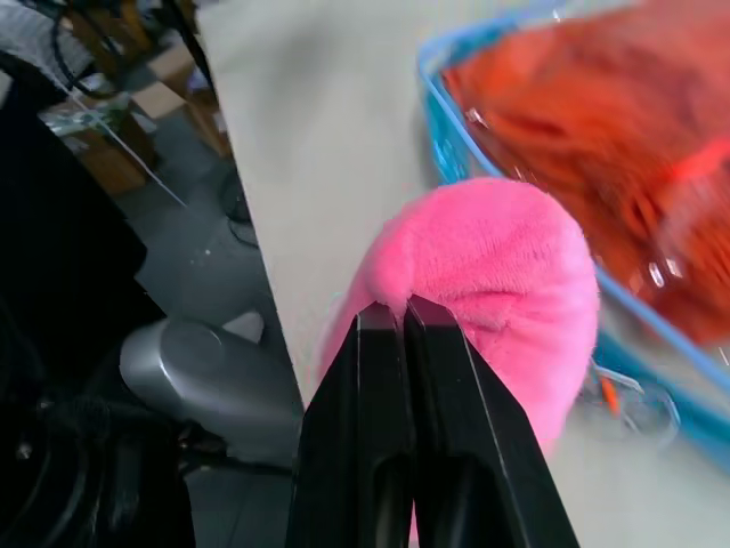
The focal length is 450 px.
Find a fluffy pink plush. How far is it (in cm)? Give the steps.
Pixel: (502, 274)
Opposite edges: (352, 282), (596, 329)
Size in pixels = √((596 − 352)² + (329 − 282)²) = 248 px
Physical size ≈ 5.9 cm
Depth = focal length × physical size ÷ size in pixels = 450 × 5.9 ÷ 248 = 10.7 cm
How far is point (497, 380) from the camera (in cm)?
6.9
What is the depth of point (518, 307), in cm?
10.1
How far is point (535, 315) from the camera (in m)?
0.100
